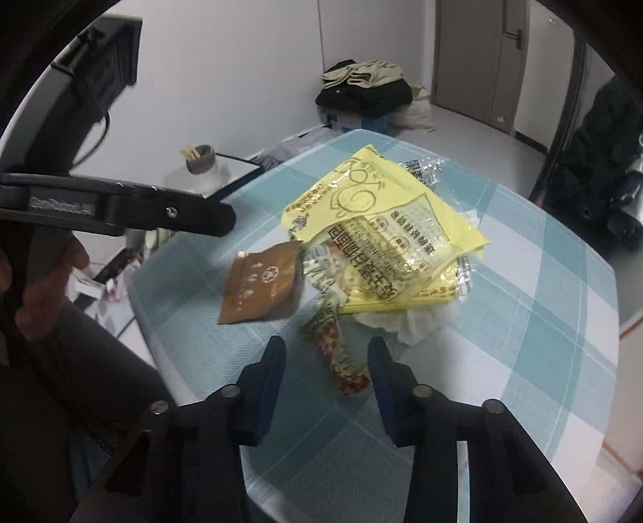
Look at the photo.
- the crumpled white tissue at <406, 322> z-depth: 5.6 inches
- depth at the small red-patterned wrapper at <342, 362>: 5.0 inches
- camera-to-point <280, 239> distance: 8.0 inches
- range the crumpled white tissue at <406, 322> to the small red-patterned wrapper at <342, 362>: 1.8 inches
